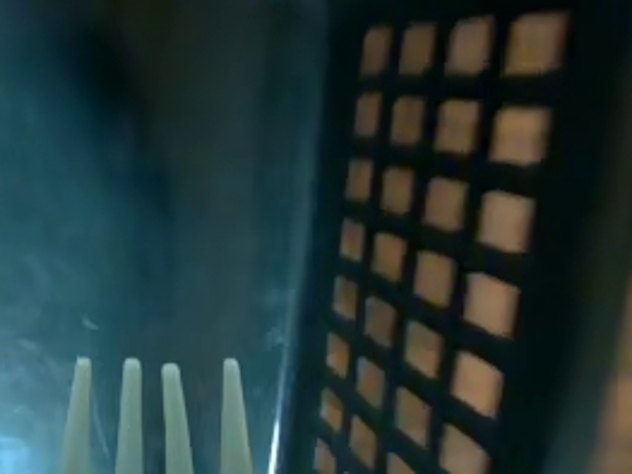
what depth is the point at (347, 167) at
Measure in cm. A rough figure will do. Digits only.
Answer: 16
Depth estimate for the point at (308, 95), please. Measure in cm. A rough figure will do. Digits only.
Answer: 17
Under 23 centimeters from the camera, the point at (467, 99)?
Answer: Yes.
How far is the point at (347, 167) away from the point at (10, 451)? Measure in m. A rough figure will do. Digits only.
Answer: 0.10
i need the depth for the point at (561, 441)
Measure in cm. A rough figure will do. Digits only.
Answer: 11
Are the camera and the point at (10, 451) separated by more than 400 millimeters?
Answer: No.
